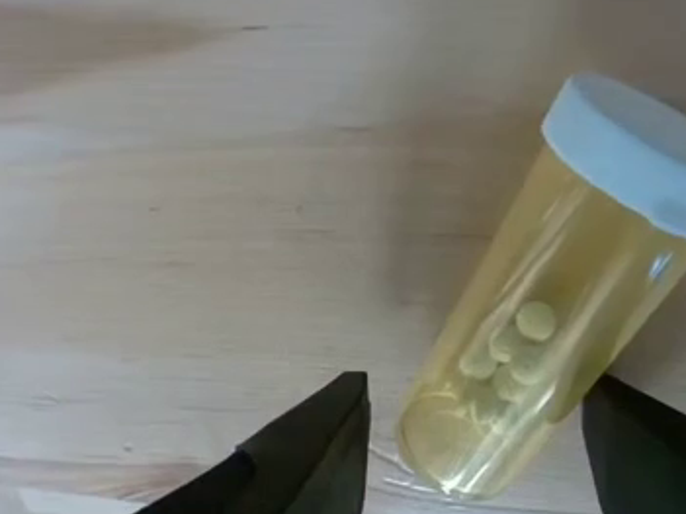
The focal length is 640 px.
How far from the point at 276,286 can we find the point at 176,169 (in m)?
0.026

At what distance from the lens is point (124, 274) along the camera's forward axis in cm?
12.9

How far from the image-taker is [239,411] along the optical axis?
131 mm

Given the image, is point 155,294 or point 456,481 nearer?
point 456,481

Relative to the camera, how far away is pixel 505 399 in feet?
0.296

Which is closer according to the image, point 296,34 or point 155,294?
point 296,34

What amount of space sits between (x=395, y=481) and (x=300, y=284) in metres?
0.044

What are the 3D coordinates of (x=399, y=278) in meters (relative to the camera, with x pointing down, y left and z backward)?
(0.004, -0.010, -0.105)

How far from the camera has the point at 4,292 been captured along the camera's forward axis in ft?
0.472

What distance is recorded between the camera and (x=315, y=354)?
11.8 cm

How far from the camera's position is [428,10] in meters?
0.088

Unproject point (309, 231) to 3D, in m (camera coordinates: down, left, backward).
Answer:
(-0.004, 0.005, -0.109)

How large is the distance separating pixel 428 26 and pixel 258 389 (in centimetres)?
7.5

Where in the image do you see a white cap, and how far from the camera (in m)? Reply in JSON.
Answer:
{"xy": [653, 163], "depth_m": 0.070}

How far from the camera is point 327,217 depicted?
10.6cm

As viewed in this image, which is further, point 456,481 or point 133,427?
point 133,427

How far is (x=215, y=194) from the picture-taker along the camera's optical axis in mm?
113

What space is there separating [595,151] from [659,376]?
4.2 cm
